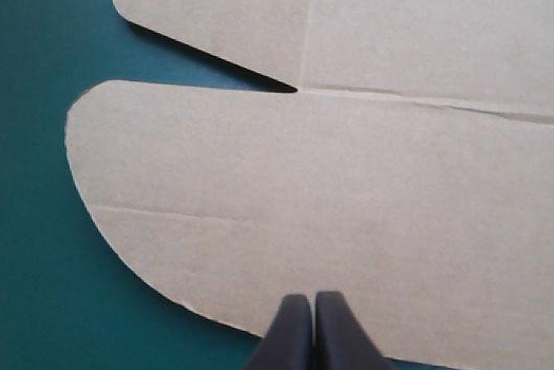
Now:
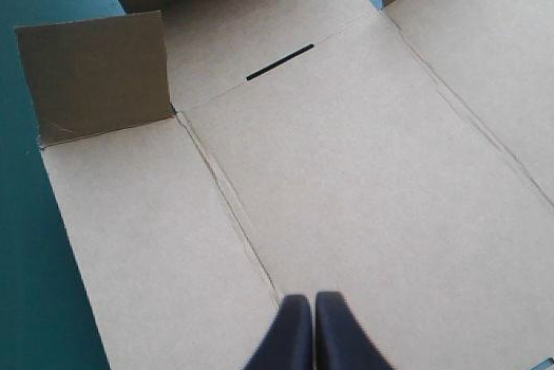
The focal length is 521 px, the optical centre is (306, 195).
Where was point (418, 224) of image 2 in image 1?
[430, 24]
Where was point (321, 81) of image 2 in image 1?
out of view
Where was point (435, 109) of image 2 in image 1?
out of view
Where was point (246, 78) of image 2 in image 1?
out of view
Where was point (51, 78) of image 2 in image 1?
out of view
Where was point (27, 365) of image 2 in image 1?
out of view
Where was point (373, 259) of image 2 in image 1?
[363, 79]
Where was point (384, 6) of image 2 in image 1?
out of view
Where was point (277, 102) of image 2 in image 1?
out of view
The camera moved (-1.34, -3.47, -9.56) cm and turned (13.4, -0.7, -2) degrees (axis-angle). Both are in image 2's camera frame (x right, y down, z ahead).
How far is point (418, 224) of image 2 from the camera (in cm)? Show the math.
Match in image 1: (430, 24)
Lens distortion: small
Without the rotation = (430, 24) rotated by (-13.4, 0.7, 2) degrees = (435, 155)
Parallax in y = 155 - 224 = -69 px
Pixels from centre = 155 - 195 = -40 px
Depth = (focal length * move down - pixels from centre * move ahead) / parallax = (521 * (-3.47) - (-40) * (-9.56)) / (-69) = (-1807.87 - 382.4) / (-69) = -2190.27 / (-69) = 31.7 cm
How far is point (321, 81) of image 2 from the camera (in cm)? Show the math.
Match in image 1: out of view, so can't triangulate
Depth by eye ~ 37.8 cm
